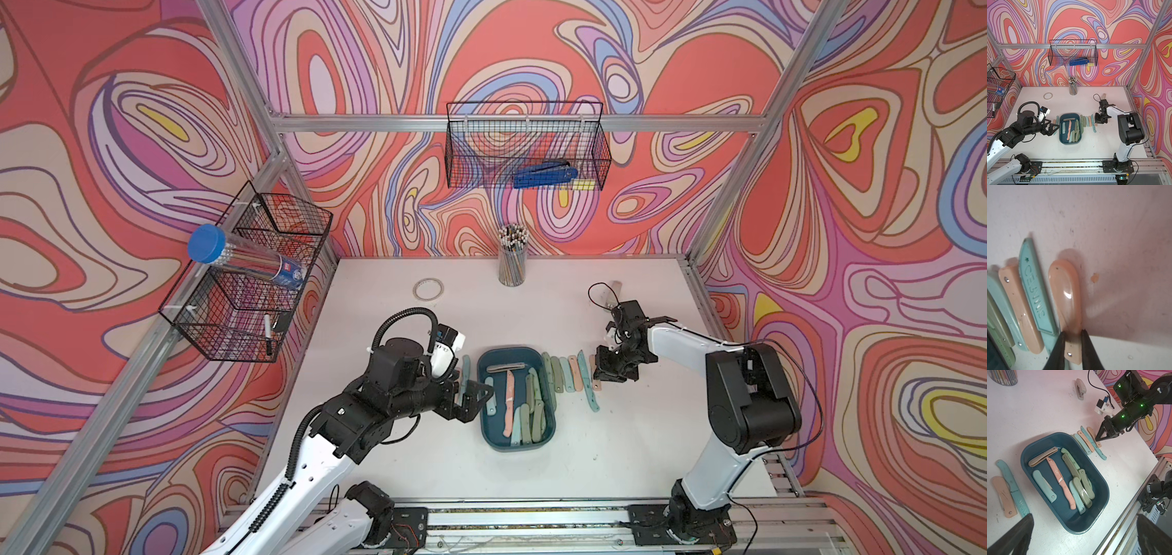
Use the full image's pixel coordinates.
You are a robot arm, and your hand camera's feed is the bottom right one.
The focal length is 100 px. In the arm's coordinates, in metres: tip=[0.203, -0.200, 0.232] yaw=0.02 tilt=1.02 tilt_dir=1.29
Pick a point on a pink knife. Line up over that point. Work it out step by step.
Pink knife: pixel (1063, 486)
Going straight down, the gripper lands at: (1047, 518)
Offset right in the picture ≈ 0.032 m
Offset up in the picture ≈ 0.078 m
Picture right, in the arm's axes = (cos(yaw), sin(yaw)) = (cos(0.02), sin(0.02)) = (1.000, 0.020)
Picture up, in the arm's axes = (-sin(yaw), cos(yaw)) = (-0.020, 1.000)
Move = offset right * picture right + offset up * picture up = 0.032 * (1.000, 0.020) + 0.078 * (-0.020, 1.000) = (0.030, 0.079) m
Goal = tip + move = (0.203, -0.200) + (0.030, 0.079) = (0.233, -0.121) m
Length of the move = sqrt(0.030^2 + 0.079^2) = 0.085 m
Lined up to begin with (within 0.02 m)? 0.085 >= 0.02, so no
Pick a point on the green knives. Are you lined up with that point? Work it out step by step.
Green knives: pixel (1079, 481)
Going straight down, the gripper lands at: (1047, 518)
Offset right in the picture ≈ 0.077 m
Offset up in the picture ≈ 0.093 m
Picture right, in the arm's axes = (cos(yaw), sin(yaw)) = (cos(0.02), sin(0.02)) = (1.000, 0.020)
Picture up, in the arm's axes = (-sin(yaw), cos(yaw)) = (-0.020, 1.000)
Move = offset right * picture right + offset up * picture up = 0.077 * (1.000, 0.020) + 0.093 * (-0.020, 1.000) = (0.075, 0.095) m
Goal = tip + move = (0.203, -0.200) + (0.075, 0.095) = (0.278, -0.105) m
Length of the move = sqrt(0.075^2 + 0.095^2) = 0.121 m
Lined up (within 0.02 m)? 0.121 >= 0.02, so no
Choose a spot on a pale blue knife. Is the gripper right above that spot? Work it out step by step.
Pale blue knife: pixel (1044, 485)
Going straight down, the gripper lands at: (1047, 518)
Offset right in the picture ≈ -0.022 m
Offset up in the picture ≈ 0.074 m
Picture right, in the arm's axes = (cos(yaw), sin(yaw)) = (cos(0.02), sin(0.02)) = (1.000, 0.020)
Picture up, in the arm's axes = (-sin(yaw), cos(yaw)) = (-0.020, 1.000)
Move = offset right * picture right + offset up * picture up = -0.022 * (1.000, 0.020) + 0.074 * (-0.020, 1.000) = (-0.023, 0.074) m
Goal = tip + move = (0.203, -0.200) + (-0.023, 0.074) = (0.180, -0.126) m
Length of the move = sqrt((-0.023)^2 + 0.074^2) = 0.077 m
Lined up (within 0.02 m)? 0.077 >= 0.02, so no
